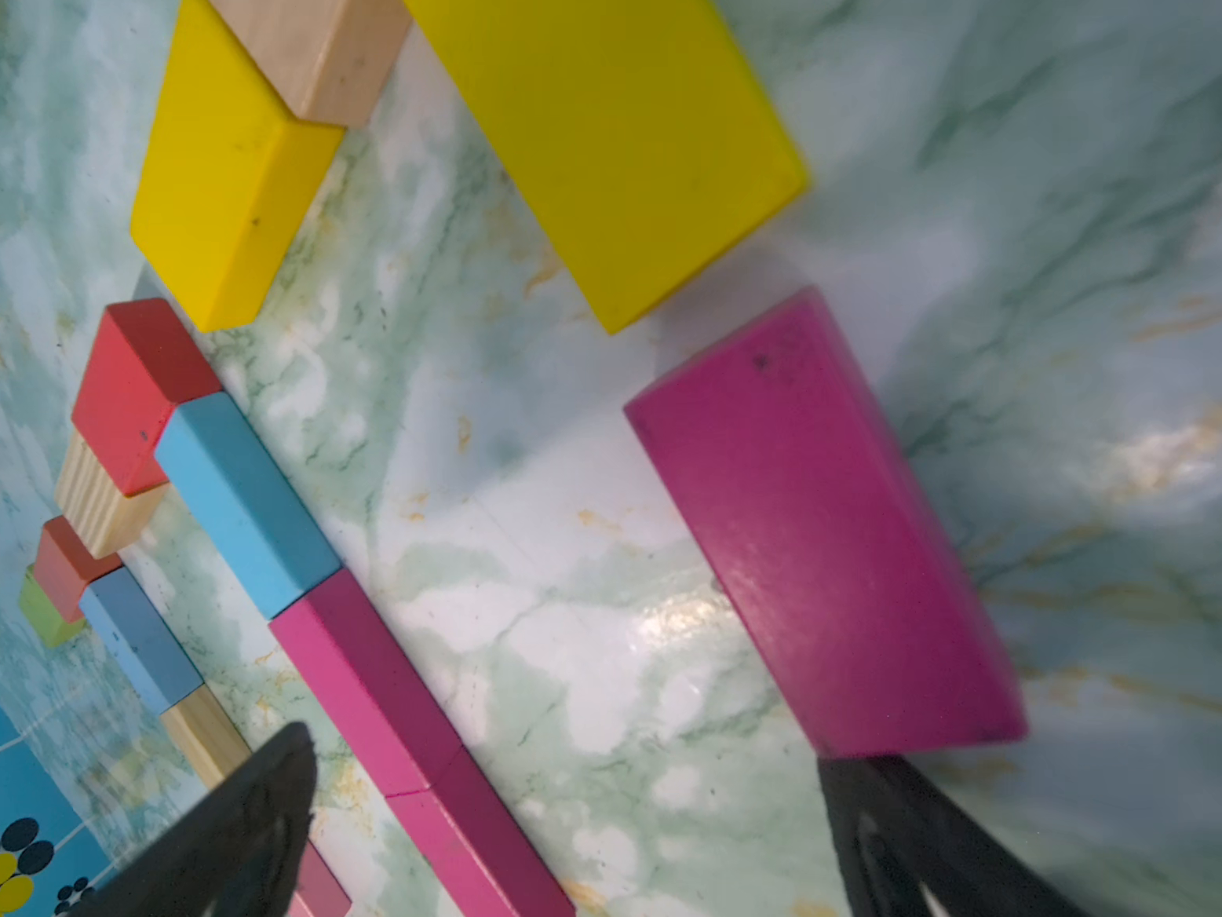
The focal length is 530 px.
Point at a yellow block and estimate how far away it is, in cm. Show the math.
Location: (235, 165)
Edge pixels: (148, 147), (316, 190)
Span in pixels = √((316 - 148)² + (190 - 147)²) = 173 px
True span ≈ 3.5 cm
Depth = focal length · true span / span in pixels = 530 · 3.5 / 173 = 10.7 cm
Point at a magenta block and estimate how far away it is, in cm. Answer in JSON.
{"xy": [496, 878], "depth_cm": 14.5}
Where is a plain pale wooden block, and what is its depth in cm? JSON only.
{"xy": [323, 41], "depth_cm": 8.2}
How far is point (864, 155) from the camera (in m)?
0.066
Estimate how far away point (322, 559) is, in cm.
14.7
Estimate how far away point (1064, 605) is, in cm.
7.3
